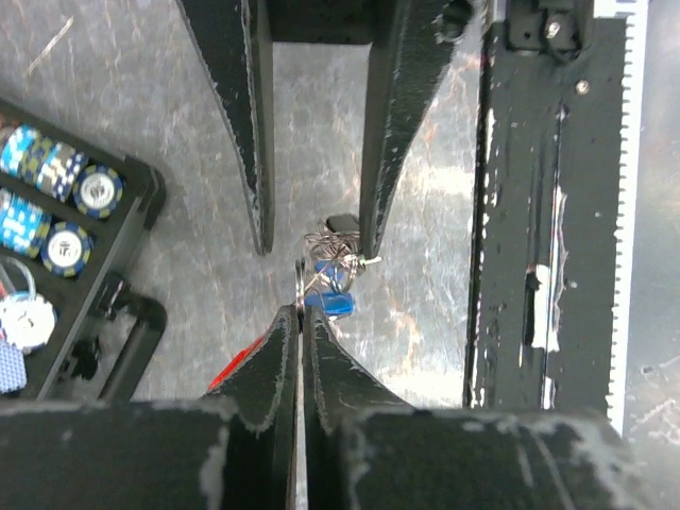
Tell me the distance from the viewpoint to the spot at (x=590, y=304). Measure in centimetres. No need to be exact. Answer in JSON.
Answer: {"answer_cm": 40}
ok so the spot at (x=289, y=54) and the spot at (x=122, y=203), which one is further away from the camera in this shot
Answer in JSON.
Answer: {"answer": "spot at (x=289, y=54)"}
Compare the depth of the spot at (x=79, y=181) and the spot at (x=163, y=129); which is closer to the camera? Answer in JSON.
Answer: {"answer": "spot at (x=79, y=181)"}
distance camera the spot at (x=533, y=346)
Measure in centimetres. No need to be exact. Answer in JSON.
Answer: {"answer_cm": 40}
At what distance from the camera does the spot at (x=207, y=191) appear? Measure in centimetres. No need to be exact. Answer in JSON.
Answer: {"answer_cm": 40}
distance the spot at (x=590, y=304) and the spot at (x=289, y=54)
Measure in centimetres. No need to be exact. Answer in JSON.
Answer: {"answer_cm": 34}
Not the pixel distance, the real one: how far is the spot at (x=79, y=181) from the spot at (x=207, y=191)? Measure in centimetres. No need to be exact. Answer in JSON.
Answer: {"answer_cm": 10}
